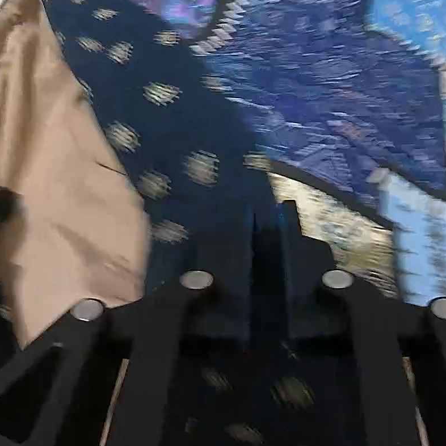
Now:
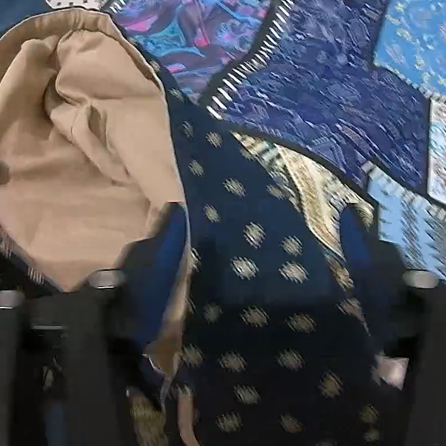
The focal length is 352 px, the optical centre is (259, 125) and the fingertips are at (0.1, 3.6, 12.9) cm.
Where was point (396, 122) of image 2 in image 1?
[408, 104]
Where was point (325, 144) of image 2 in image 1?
[319, 154]
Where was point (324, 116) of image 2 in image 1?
[313, 109]
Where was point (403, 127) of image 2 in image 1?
[417, 111]
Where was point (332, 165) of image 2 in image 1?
[330, 184]
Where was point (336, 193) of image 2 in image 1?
[340, 226]
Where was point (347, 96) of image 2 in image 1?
[341, 75]
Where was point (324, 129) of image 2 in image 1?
[316, 129]
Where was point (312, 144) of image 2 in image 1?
[299, 156]
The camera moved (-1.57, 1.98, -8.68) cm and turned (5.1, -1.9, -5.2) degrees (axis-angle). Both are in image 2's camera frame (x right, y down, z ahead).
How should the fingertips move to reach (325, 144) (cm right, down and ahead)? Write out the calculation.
Same point in image 1: (319, 154)
Lens distortion: small
With the camera's turn undone = (319, 154) rotated by (-5.1, 1.9, 5.2) degrees = (328, 192)
Parallax in y = 192 - 144 = 48 px
Pixels from centre = 192 - 125 = 67 px
Depth = (focal length * move down - pixels from centre * move ahead) / parallax = (352 * 1.98 - 67 * (-8.68)) / 48 = (696.96 - (-581.56)) / 48 = 1278.52 / 48 = 26.6 cm
Right of the camera = (x - centre x) * depth / focal length = (325 - 259) * 26.6 / 352 = 5.0 cm
Down from the camera = (y - centre y) * depth / focal length = (144 - 125) * 26.6 / 352 = 1.4 cm
From the fingertips = (right, down, depth) - fingertips = (5.0, 1.4, 26.6) - (0.1, 3.6, 12.9) = (4.9, -2.2, 13.7) cm
Between the fingers? no
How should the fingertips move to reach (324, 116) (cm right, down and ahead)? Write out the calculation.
Same point in image 1: (313, 109)
Lens distortion: small
With the camera's turn undone = (313, 109) rotated by (-5.1, 1.9, 5.2) degrees = (325, 146)
Parallax in y = 146 - 116 = 30 px
Pixels from centre = 146 - 125 = 21 px
Depth = (focal length * move down - pixels from centre * move ahead) / parallax = (352 * 1.98 - 21 * (-8.68)) / 30 = (696.96 - (-182.28)) / 30 = 879.24 / 30 = 29.3 cm
Right of the camera = (x - centre x) * depth / focal length = (324 - 259) * 29.3 / 352 = 5.4 cm
Down from the camera = (y - centre y) * depth / focal length = (116 - 125) * 29.3 / 352 = -0.7 cm
From the fingertips = (right, down, depth) - fingertips = (5.4, -0.7, 29.3) - (0.1, 3.6, 12.9) = (5.3, -4.3, 16.4) cm
Between the fingers? no
